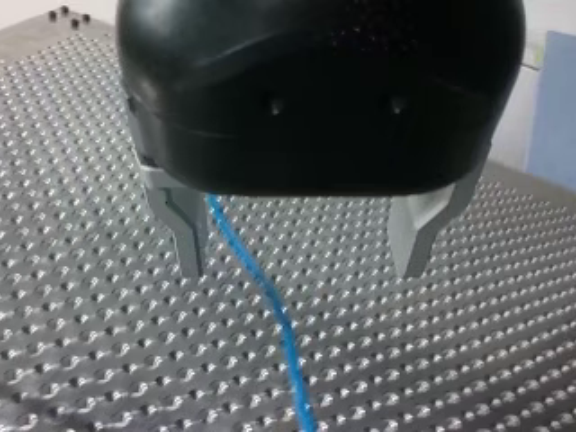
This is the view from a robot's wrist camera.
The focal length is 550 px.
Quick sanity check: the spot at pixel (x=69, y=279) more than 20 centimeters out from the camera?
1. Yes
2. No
1
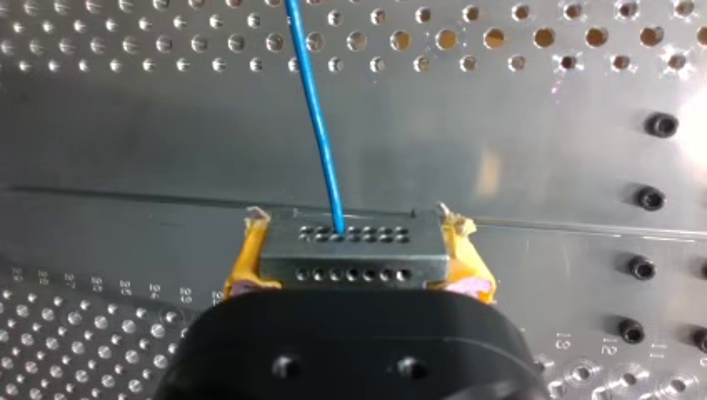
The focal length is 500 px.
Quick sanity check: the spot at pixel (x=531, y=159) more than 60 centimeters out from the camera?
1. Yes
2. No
2
